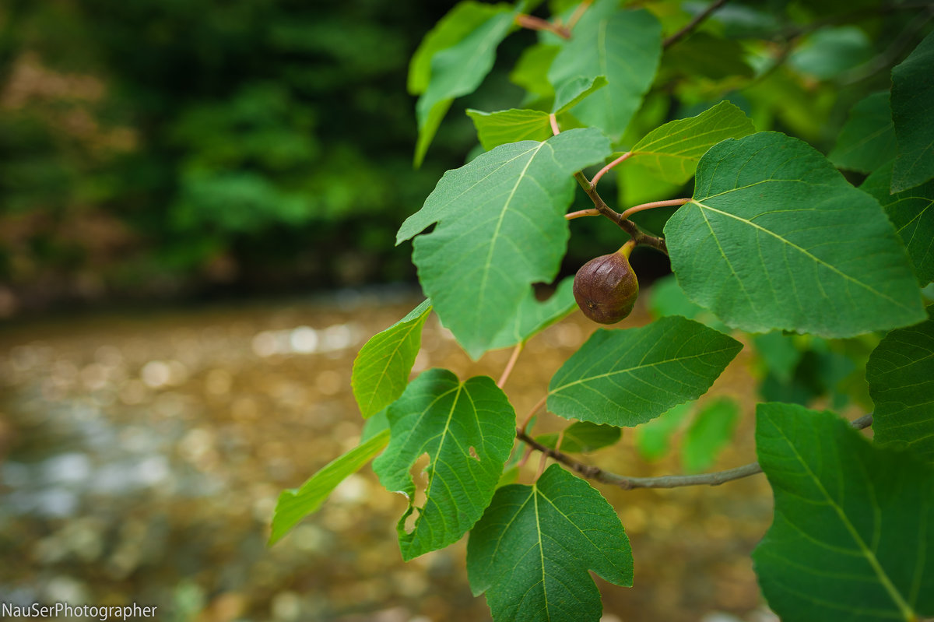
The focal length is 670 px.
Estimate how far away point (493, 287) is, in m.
0.237
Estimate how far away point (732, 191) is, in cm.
28.4
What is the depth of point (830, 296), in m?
0.247
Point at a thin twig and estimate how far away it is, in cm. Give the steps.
Pixel: (664, 478)
Edges: (518, 439), (872, 422)
Span in pixels = √((872 - 518)² + (439 - 422)²) = 354 px
Physical span ≈ 19.5 cm
Depth = focal length × physical span / span in pixels = 670 × 19.5 / 354 = 36.9 cm
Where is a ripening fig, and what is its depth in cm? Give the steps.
Pixel: (607, 286)
Edges: (595, 321), (626, 242)
Span in pixels = √((626 - 595)² + (321 - 242)²) = 85 px
Physical span ≈ 4.2 cm
Depth = focal length × physical span / span in pixels = 670 × 4.2 / 85 = 33.1 cm
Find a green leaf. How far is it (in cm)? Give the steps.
Pixel: (788, 244)
Edges: (693, 197), (923, 311)
Span in pixels = √((923 - 693)² + (311 - 197)²) = 257 px
Physical span ≈ 10.1 cm
Depth = focal length × physical span / span in pixels = 670 × 10.1 / 257 = 26.3 cm
